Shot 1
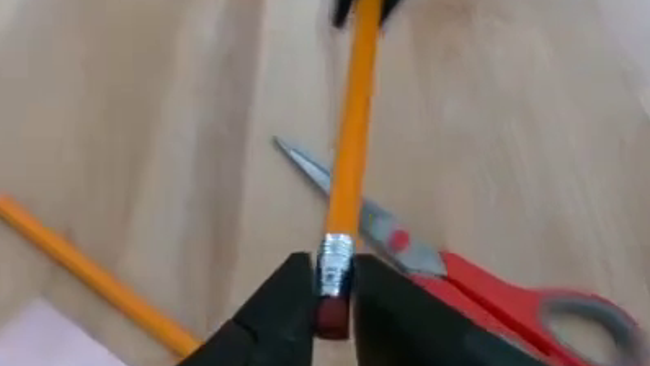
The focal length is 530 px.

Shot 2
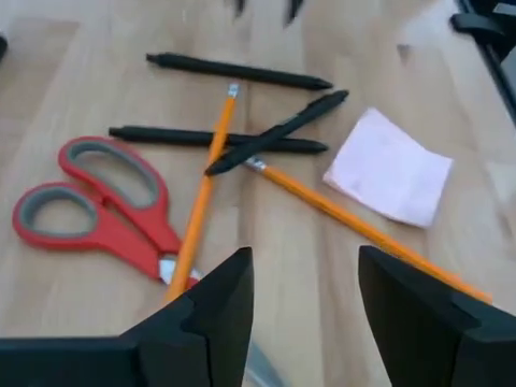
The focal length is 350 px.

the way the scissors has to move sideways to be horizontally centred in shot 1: left.
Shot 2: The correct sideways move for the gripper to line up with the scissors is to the left.
